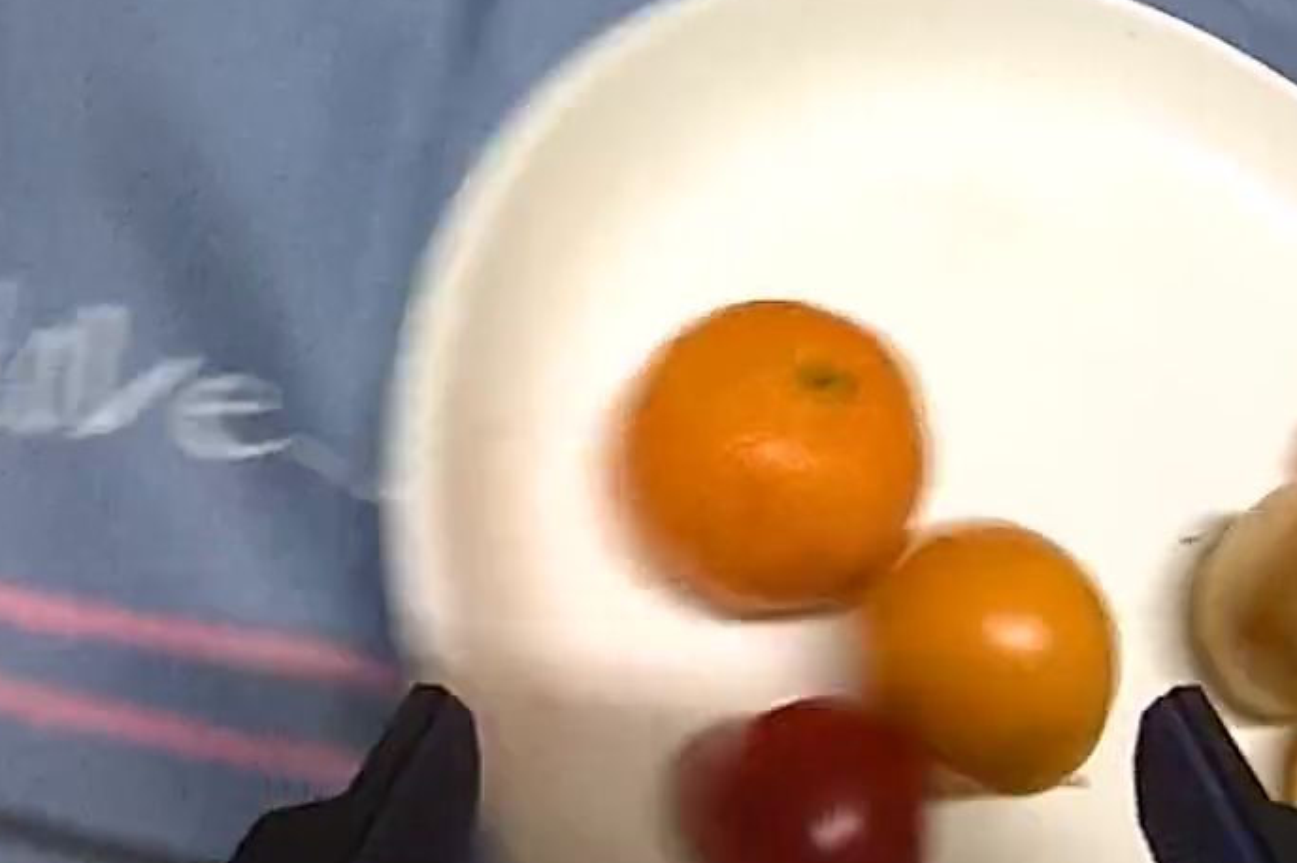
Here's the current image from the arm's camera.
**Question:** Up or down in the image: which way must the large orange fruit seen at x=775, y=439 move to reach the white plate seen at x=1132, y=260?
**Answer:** Up.

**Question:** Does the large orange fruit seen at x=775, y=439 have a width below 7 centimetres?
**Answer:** Yes.

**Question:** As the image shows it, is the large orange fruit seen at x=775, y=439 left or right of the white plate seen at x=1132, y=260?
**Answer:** Left.

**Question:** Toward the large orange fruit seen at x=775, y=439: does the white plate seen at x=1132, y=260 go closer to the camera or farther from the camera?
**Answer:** Closer.

